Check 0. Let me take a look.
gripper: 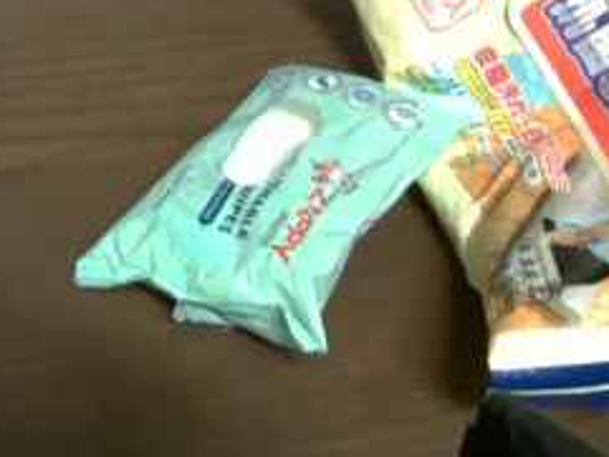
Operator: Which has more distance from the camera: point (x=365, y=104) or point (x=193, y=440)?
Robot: point (x=365, y=104)
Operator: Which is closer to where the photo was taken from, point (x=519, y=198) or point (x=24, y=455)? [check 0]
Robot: point (x=24, y=455)
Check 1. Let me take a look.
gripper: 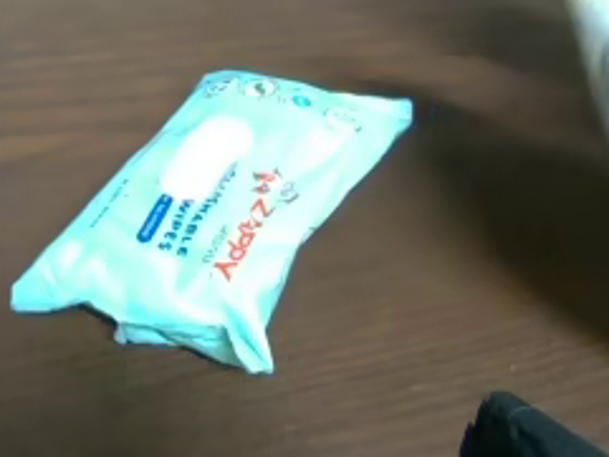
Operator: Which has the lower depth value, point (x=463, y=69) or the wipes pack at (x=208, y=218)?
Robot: wipes pack at (x=208, y=218)
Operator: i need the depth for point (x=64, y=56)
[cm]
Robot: 33.3
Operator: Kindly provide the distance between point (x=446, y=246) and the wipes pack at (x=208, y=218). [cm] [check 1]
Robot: 8.8
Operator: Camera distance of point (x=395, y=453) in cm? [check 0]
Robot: 24.0
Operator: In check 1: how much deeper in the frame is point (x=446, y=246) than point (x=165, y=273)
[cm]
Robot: 5.1
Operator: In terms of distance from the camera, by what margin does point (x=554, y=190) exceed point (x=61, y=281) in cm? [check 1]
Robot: 6.9
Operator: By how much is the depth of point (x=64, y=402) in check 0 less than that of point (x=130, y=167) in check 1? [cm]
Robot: 3.6
